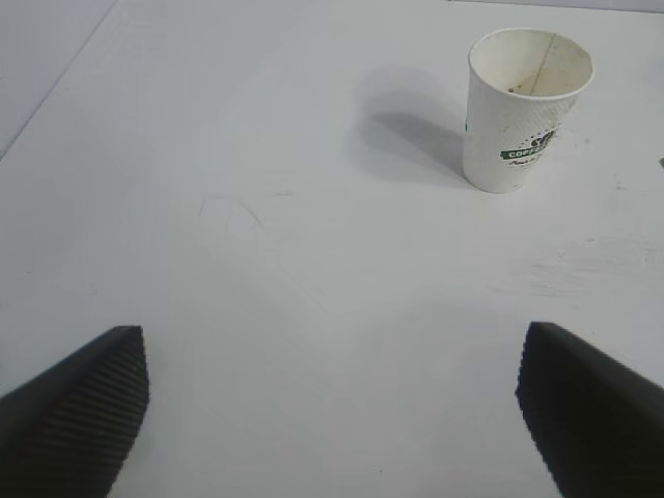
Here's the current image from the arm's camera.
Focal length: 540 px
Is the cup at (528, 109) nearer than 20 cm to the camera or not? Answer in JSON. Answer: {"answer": false}
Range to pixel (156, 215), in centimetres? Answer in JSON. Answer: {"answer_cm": 46.1}
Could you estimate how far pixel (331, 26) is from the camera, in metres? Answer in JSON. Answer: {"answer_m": 0.639}
